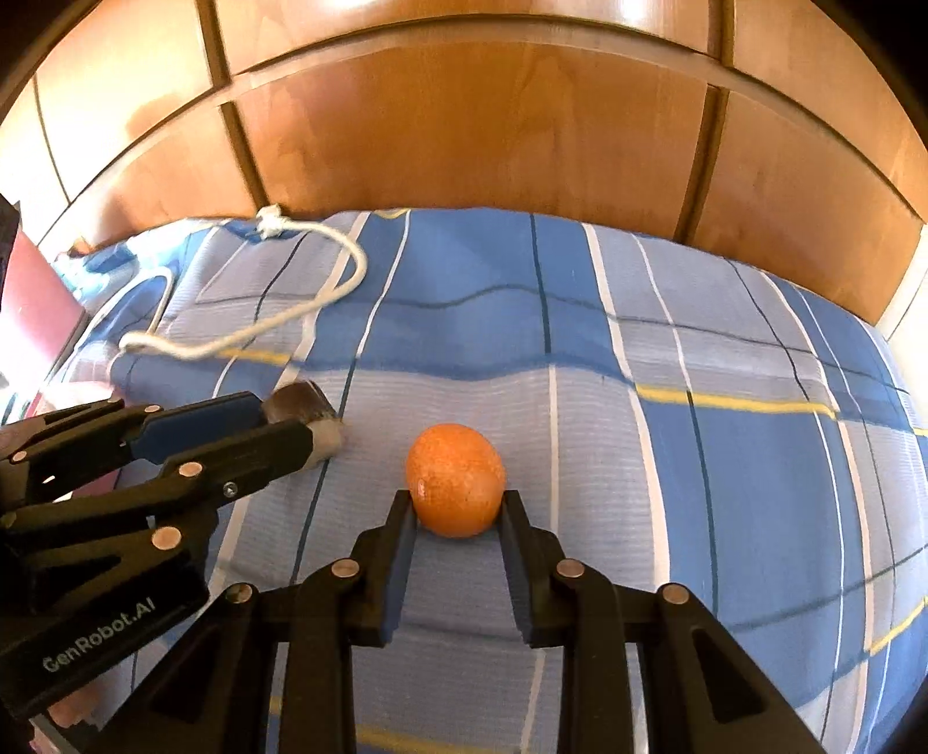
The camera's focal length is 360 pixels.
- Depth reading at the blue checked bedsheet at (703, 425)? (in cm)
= 13.7
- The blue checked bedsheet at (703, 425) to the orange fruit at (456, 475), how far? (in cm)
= 12.0
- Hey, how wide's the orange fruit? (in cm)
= 3.2
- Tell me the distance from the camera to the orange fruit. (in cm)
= 10.7
